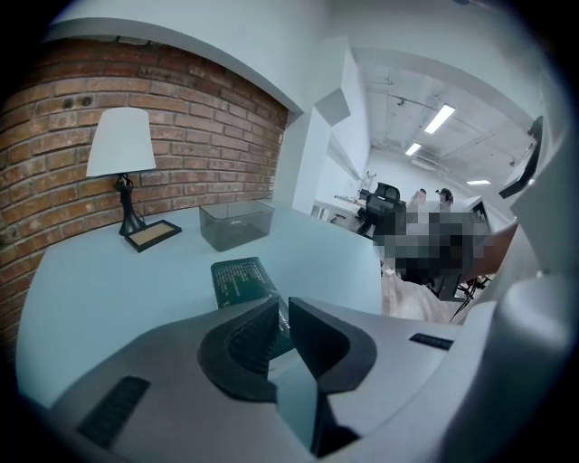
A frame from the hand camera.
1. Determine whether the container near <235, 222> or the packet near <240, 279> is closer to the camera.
packet
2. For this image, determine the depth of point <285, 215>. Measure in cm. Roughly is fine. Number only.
73
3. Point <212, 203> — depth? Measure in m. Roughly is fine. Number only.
0.65
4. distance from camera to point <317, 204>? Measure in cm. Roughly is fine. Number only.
148
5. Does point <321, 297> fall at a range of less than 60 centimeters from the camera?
Yes
